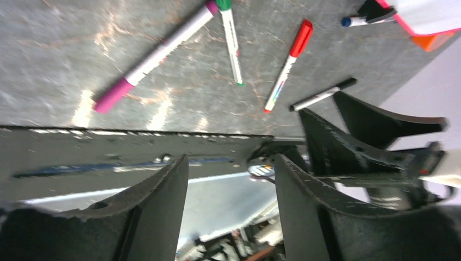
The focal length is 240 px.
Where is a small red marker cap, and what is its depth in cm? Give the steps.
Location: (306, 30)
Opposite edges: (293, 56), (310, 22)
Apparent span = √((310 - 293)² + (56 - 22)²) = 38 px
Actual span ≈ 4.1 cm
Depth = focal length × actual span / apparent span = 240 × 4.1 / 38 = 25.9 cm
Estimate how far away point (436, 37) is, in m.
0.39
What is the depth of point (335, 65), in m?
0.36
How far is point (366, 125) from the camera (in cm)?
29.7
